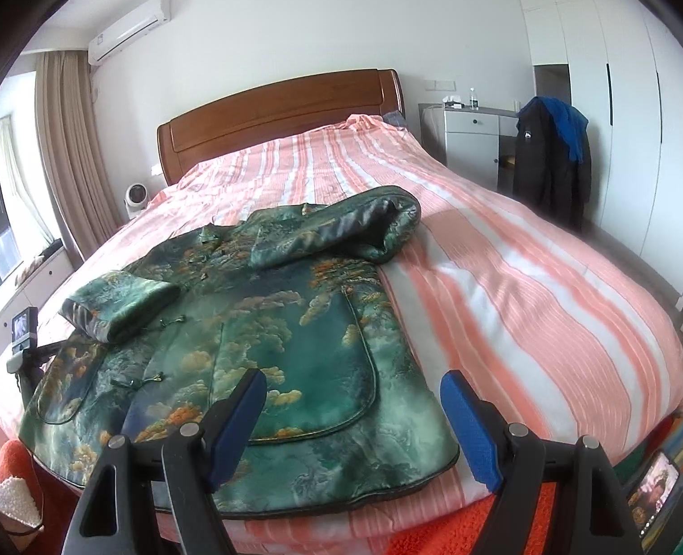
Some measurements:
<question>Not the pixel distance, the real one: how far is the spot at pixel [521, 287] from the spot at pixel [126, 371] (centimeters)? Answer in a sentence.</question>
<answer>The spot at pixel [521, 287] and the spot at pixel [126, 371] sit about 50.5 centimeters from each other.</answer>
<question>How far is the green jacket at [258, 350] to the spot at pixel [448, 333] (centimeters)? Answer in a sentence. (Use "not visible" if it's out of view.)</question>
<answer>The actual distance between the green jacket at [258, 350] and the spot at pixel [448, 333] is close to 19.0 centimeters.</answer>
<question>Depth comparison between the spot at pixel [443, 70] and the spot at pixel [302, 479]: which is farther? Answer in a sentence.</question>
<answer>Looking at the spot at pixel [443, 70] and the spot at pixel [302, 479], the one further back is the spot at pixel [443, 70].</answer>
